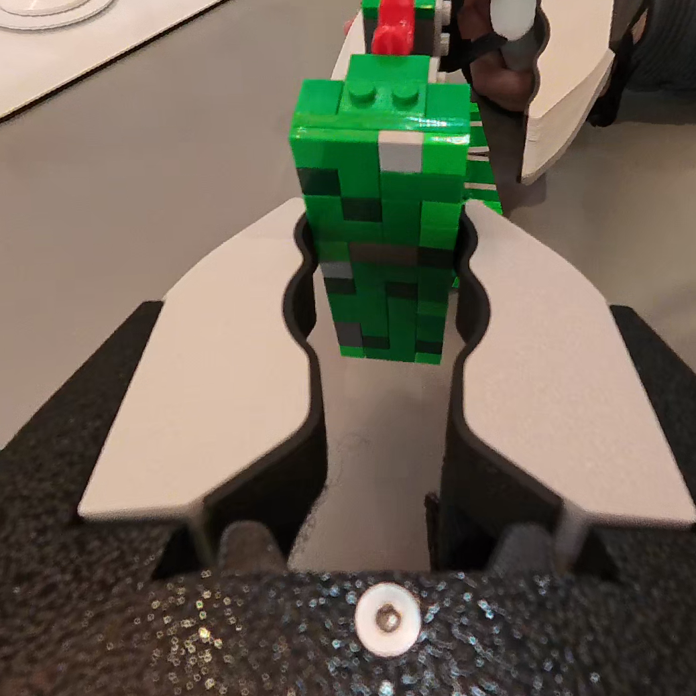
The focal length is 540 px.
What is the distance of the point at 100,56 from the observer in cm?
30.4

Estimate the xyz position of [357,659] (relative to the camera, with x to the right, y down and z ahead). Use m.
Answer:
(0.001, 0.026, 0.053)

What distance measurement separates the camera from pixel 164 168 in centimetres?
26.9

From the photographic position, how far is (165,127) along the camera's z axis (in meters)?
0.283

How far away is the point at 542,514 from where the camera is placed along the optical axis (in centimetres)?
6.9

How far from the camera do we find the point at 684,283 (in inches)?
9.23

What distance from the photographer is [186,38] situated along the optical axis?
32.0cm

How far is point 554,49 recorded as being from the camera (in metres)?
0.174

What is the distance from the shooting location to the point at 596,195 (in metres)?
0.259

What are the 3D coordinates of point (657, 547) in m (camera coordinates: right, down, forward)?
(0.034, 0.021, 0.063)

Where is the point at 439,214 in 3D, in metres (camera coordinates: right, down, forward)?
(0.019, -0.028, 0.105)

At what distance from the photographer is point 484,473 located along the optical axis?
0.241 ft
